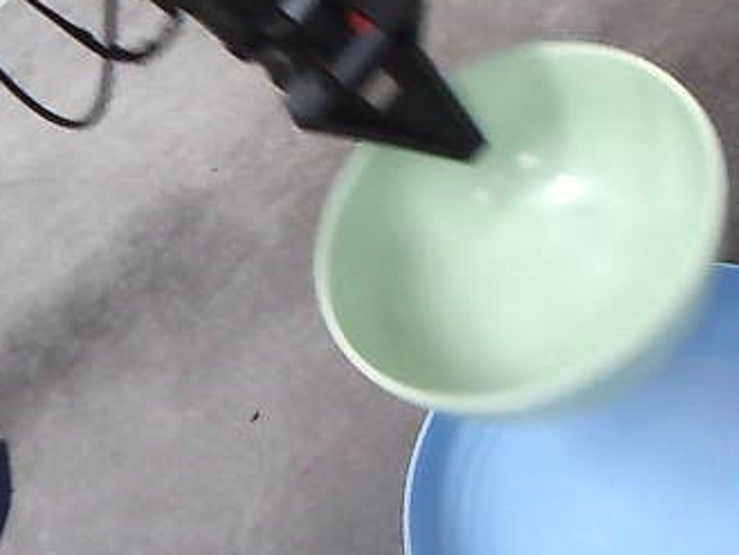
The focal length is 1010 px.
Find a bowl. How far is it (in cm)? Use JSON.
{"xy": [504, 279], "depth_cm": 39.4}
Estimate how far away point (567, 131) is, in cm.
38.7
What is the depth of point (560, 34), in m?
0.576
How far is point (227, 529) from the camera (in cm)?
44.7
